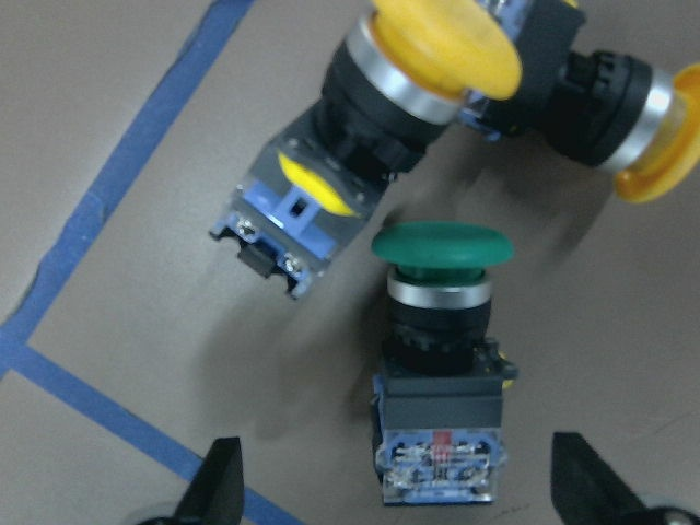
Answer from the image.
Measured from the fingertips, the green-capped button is 70 mm away.
